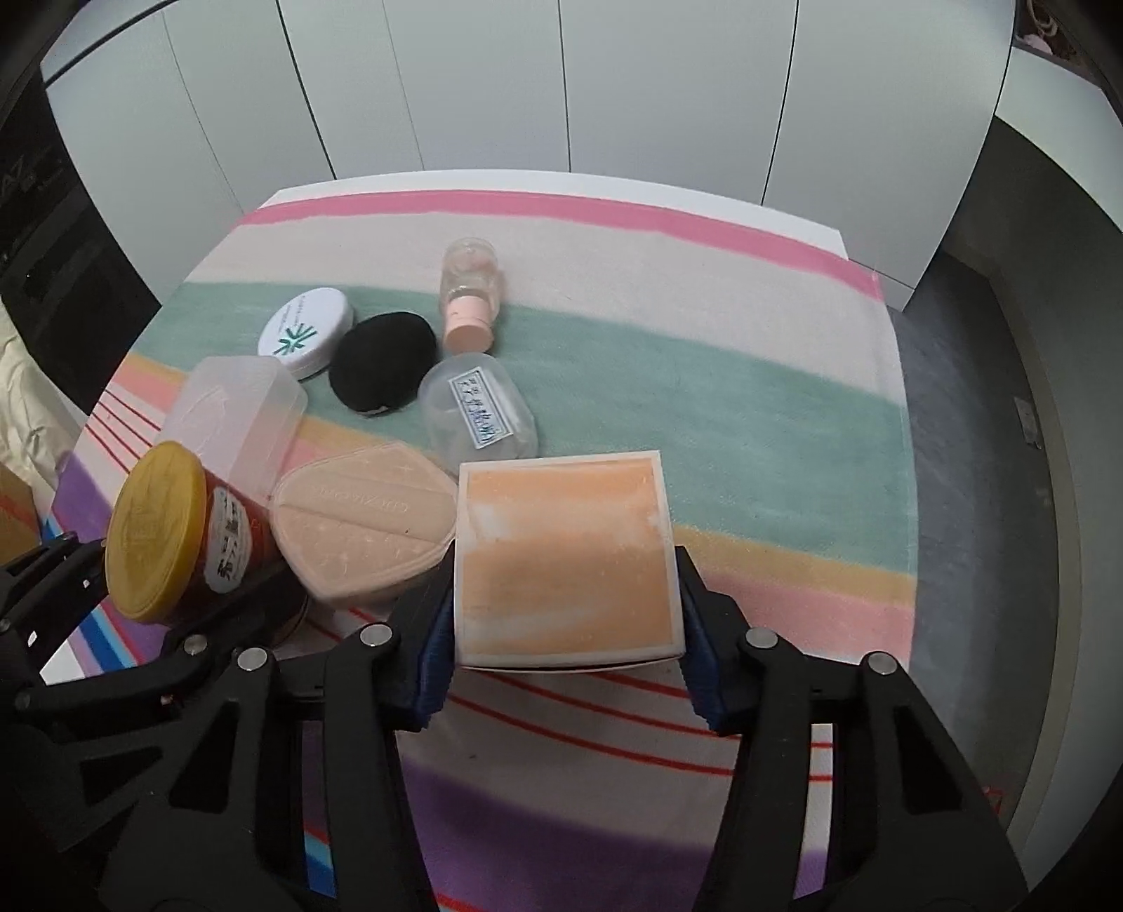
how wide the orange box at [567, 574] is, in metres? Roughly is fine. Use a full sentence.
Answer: Measured across, the orange box at [567, 574] comes to 0.05 metres.
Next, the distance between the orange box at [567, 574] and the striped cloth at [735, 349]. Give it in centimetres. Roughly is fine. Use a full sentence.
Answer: Between the orange box at [567, 574] and the striped cloth at [735, 349], the distance is 14 centimetres.
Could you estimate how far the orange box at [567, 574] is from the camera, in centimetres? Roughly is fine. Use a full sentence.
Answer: The orange box at [567, 574] is at a depth of 9 centimetres.
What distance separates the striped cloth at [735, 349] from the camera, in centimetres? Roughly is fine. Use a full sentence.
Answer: Looking through the camera, the striped cloth at [735, 349] is about 18 centimetres away.
